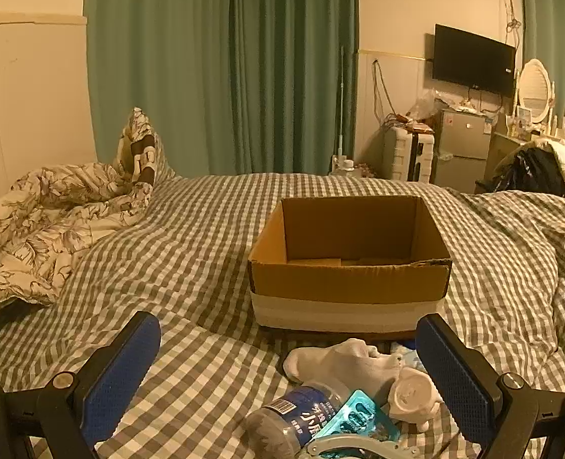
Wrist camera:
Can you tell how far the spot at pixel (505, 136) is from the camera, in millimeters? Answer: About 1755 mm
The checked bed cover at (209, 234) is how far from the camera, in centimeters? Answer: About 55.4 cm
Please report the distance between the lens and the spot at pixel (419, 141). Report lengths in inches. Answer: About 68.7 in
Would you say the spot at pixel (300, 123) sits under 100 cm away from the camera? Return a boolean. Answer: False
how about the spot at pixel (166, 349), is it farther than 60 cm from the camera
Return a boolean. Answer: False
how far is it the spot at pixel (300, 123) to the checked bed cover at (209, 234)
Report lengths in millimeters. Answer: About 1907 mm
